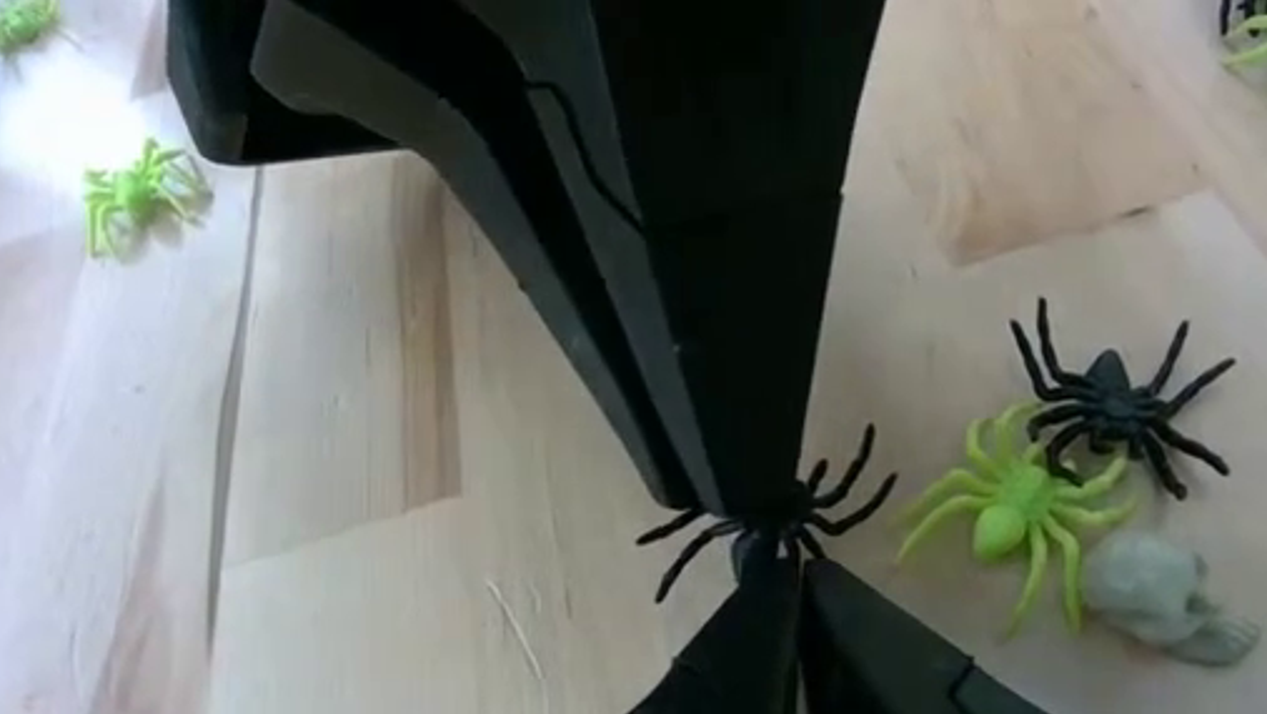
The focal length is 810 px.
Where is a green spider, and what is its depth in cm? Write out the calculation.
Pixel: (156, 184)
Endpoints: (87, 214), (194, 169)
Span in pixels = sqrt((194 - 87)^2 + (214 - 169)^2) = 116 px
Actual span ≈ 2.6 cm
Distance from the camera = focal length * actual span / span in pixels = 810 * 2.6 / 116 = 18.2 cm
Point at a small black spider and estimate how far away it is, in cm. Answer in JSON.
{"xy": [784, 524], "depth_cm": 10.6}
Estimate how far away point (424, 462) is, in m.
0.136
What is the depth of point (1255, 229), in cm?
12.5
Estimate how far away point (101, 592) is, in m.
0.137
